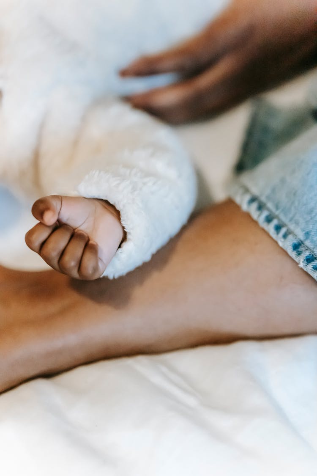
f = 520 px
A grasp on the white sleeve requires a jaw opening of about 71 mm.
